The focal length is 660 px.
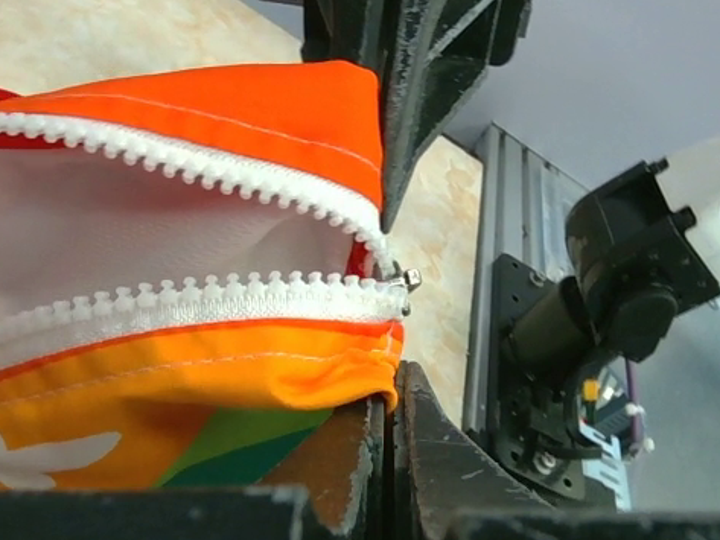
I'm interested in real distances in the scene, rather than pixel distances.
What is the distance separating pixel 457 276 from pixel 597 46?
302 millimetres

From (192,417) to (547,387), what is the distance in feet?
1.16

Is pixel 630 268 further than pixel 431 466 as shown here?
Yes

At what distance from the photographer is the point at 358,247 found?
0.12m

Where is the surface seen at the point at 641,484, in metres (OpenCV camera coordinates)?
(0.194, 0.148, 0.438)

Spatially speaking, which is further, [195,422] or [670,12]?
[670,12]

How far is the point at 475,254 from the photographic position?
51.9 cm

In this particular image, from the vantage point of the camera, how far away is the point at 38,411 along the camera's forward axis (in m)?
0.11

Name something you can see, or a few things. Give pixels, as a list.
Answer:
- small metal pin (405,277)

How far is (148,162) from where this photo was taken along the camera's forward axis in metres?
0.11

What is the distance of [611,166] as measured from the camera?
2.282ft

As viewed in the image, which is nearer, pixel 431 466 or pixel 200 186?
pixel 431 466

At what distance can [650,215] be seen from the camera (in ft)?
1.15

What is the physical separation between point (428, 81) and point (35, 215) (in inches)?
4.05

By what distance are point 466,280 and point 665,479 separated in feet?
0.66

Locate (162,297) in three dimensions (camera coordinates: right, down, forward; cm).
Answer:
(-3.0, 0.4, 10.2)

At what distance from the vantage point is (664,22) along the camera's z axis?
23.54 inches

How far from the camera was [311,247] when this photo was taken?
114 millimetres
